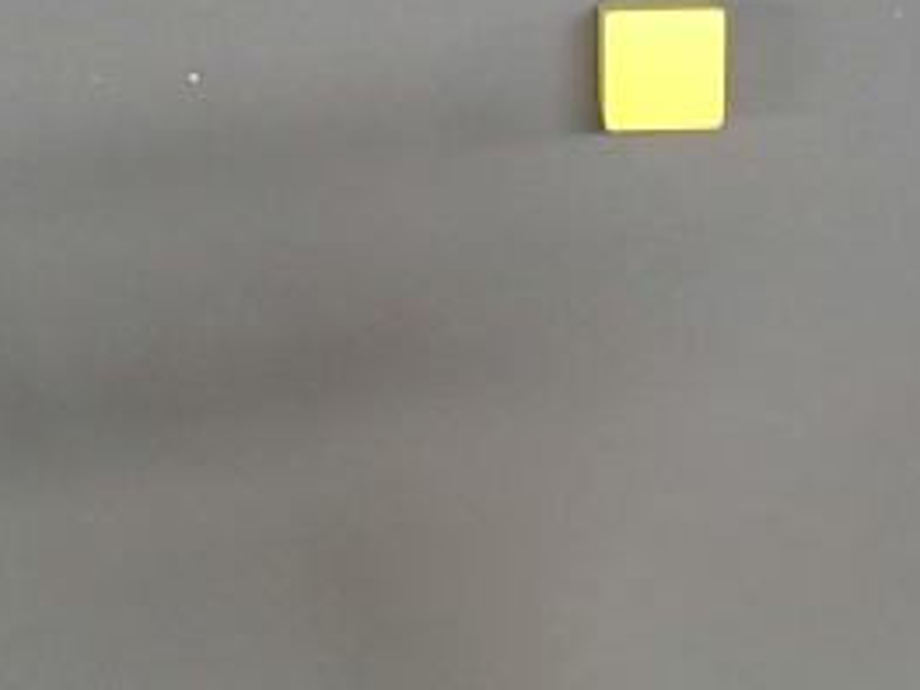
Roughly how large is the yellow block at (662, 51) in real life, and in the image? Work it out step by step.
True size ≈ 5.2 cm
Endpoints: (662, 5), (662, 131)
Apparent size = 131 − 5 = 126 px
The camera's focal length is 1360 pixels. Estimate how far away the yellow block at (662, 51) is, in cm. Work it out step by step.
Depth = focal length × true size / apparent size = 1360 × 5.2 / 126 = 56.1 cm
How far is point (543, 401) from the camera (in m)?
0.648
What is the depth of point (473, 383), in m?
0.647
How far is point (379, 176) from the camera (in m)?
0.620
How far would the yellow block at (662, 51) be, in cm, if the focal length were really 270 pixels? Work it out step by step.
Depth = focal length × true size / apparent size = 270 × 5.2 / 126 = 11.1 cm
